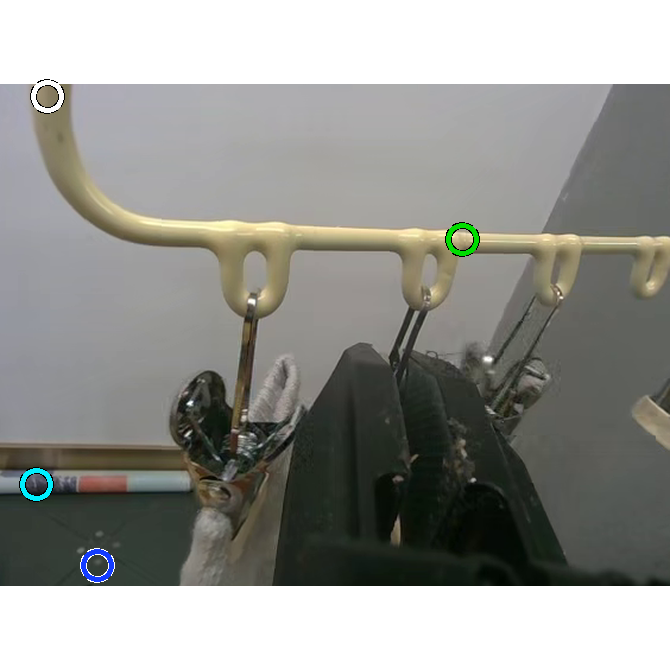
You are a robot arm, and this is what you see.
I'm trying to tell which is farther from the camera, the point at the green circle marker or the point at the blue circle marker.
The point at the blue circle marker
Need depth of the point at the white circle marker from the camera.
3.5 inches
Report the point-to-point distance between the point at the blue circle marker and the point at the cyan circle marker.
8.6 inches
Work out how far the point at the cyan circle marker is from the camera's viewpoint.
37.3 inches
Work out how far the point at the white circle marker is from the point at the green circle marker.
3.9 inches
